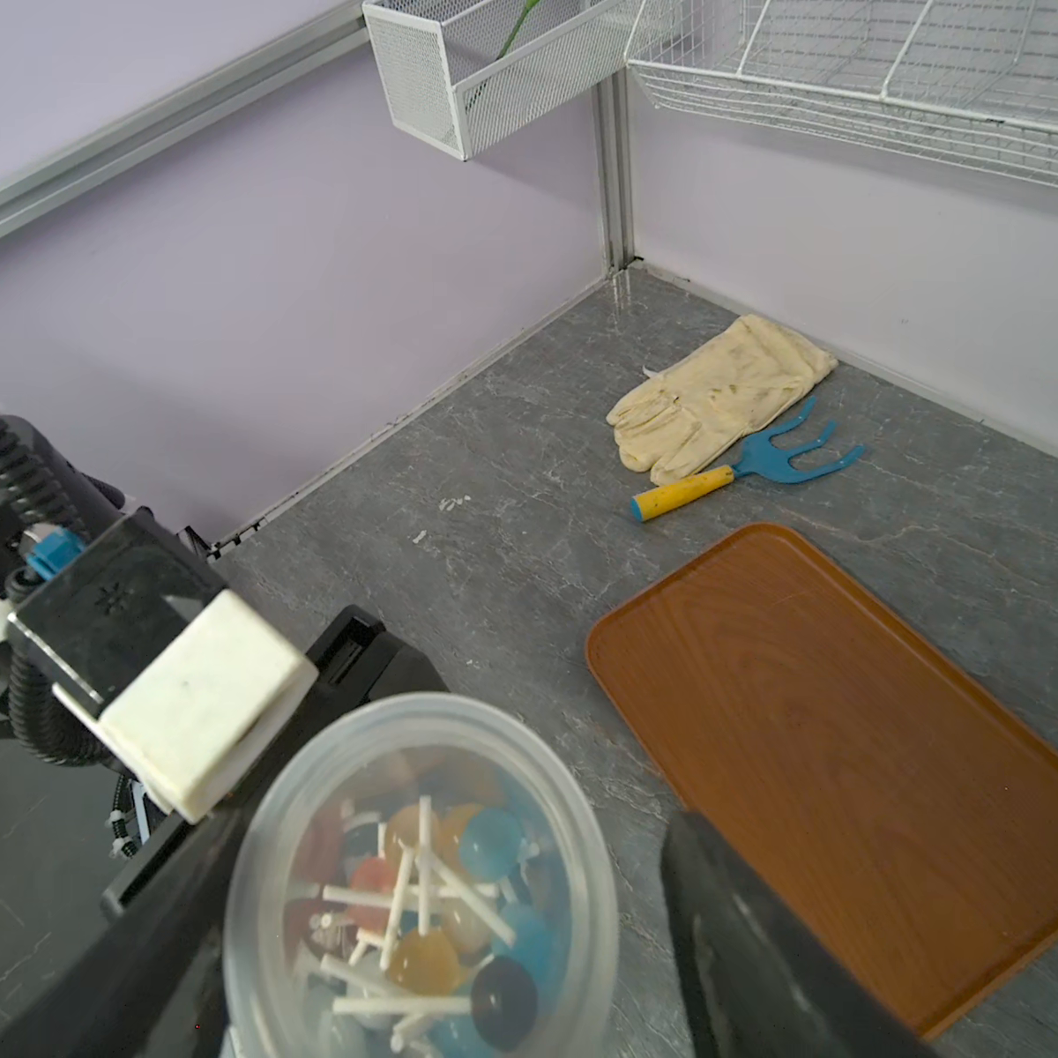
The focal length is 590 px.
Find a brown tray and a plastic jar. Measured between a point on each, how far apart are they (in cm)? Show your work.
Brown tray: at (926, 831), depth: about 39.2 cm
Plastic jar: at (438, 747), depth: about 10.4 cm
Difference across the image: about 35.4 cm
Depth difference = 39.2 - 10.4 = 28.8 cm
Distance = sqrt(difference across the image^2 + depth difference^2) = sqrt(35.4^2 + 28.8^2) = 45.6 cm
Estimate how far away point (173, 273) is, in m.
0.605
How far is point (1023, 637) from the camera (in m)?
0.447
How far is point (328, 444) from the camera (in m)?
0.802
